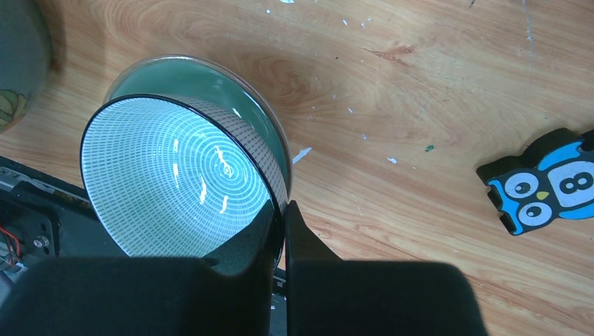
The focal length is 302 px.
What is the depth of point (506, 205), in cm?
18.9
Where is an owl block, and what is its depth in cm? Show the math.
Location: (543, 185)
Opposite edges: (532, 143), (552, 220)
Size in pixels = √((552 - 532)² + (220 - 143)²) = 80 px
True size ≈ 5.0 cm
Depth = focal length · true size / size in pixels = 302 · 5.0 / 80 = 18.9 cm
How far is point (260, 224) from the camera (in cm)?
10.6
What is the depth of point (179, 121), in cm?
16.1
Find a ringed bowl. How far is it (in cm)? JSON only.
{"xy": [182, 175], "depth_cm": 18.1}
